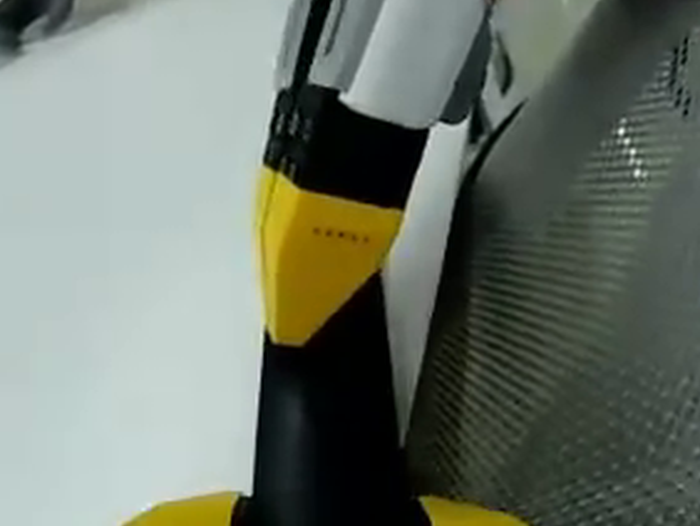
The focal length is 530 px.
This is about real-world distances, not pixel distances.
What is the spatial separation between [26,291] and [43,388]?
0.053 metres

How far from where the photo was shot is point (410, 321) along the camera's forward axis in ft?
0.574

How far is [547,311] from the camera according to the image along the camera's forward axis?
0.148 metres

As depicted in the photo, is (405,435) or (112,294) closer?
(405,435)

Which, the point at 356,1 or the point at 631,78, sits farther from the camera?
the point at 631,78

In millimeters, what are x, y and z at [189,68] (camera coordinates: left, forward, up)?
(119, 359, 144)

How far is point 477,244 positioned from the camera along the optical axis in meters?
0.196

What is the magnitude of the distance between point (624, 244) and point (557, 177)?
4.5 cm

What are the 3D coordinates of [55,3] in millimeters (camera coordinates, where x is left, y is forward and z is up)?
(328, 463, 284)

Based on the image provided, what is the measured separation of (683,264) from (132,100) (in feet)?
1.077

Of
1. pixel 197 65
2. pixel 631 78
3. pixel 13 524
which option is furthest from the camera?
pixel 197 65

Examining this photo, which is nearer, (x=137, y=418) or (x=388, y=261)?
(x=137, y=418)

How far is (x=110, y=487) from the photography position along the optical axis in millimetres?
128

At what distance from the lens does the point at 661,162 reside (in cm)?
12.6

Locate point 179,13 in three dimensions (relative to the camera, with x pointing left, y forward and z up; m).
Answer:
(0.179, 0.487, 0.261)

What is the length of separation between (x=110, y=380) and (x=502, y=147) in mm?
178

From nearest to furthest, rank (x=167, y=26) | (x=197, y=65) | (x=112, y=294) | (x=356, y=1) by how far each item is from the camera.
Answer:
1. (x=356, y=1)
2. (x=112, y=294)
3. (x=197, y=65)
4. (x=167, y=26)

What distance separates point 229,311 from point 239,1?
0.462 metres

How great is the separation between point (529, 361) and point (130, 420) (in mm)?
121

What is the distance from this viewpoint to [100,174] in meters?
0.250

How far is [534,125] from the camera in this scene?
0.633 ft

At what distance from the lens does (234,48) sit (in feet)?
1.280

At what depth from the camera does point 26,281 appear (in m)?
0.189
